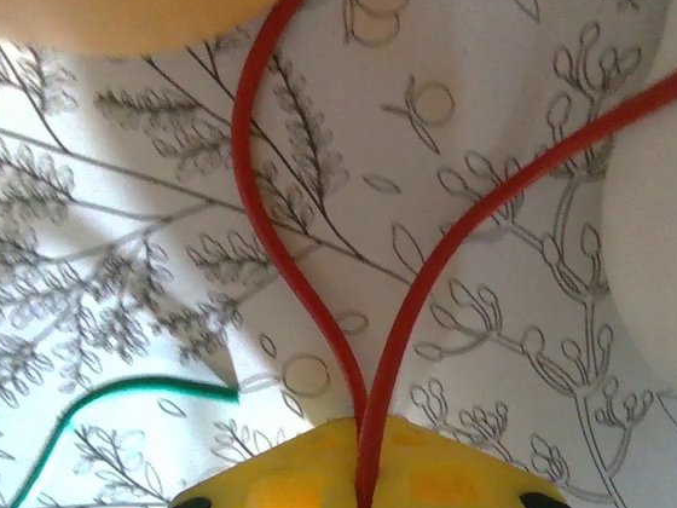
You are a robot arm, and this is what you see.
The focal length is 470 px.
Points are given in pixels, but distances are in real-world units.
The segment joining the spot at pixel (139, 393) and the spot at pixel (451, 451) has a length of 2.4 in.
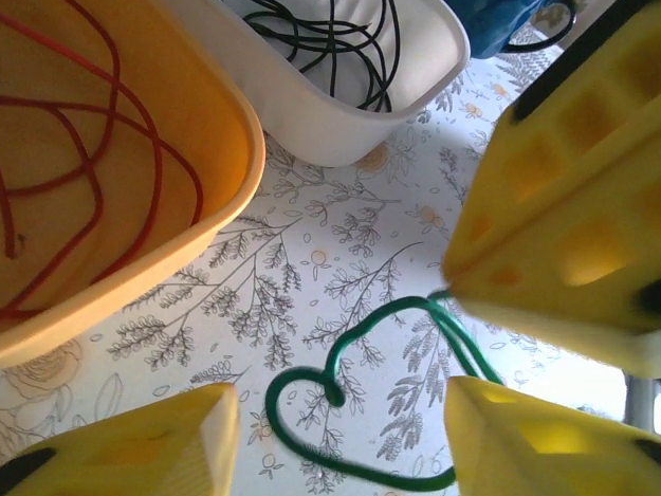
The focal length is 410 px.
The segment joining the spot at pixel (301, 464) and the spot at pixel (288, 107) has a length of 7.1 in.
